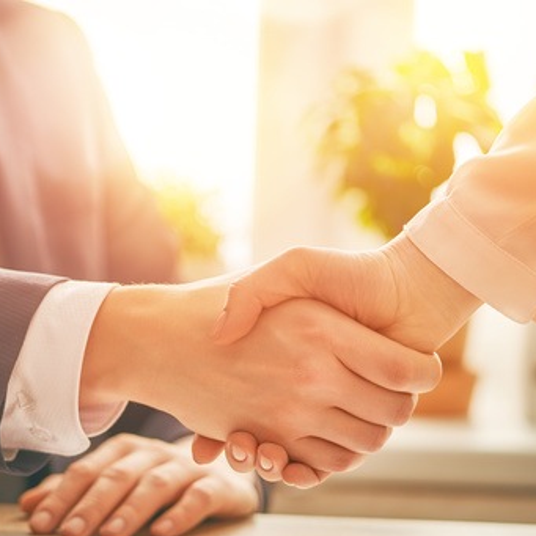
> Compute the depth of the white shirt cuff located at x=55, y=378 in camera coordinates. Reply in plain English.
It's 43.0 in away.
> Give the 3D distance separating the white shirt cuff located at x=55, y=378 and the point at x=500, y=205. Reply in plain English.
I'd say 12.0 in.
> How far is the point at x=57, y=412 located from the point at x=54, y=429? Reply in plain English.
Around 0.5 in, point to point.
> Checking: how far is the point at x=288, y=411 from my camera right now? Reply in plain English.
Roughly 46.0 in from the viewpoint.
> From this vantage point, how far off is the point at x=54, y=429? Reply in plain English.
About 43.8 in.
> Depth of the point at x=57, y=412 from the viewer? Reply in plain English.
That's 43.5 in.
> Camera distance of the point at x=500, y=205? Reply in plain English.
Around 44.3 in.
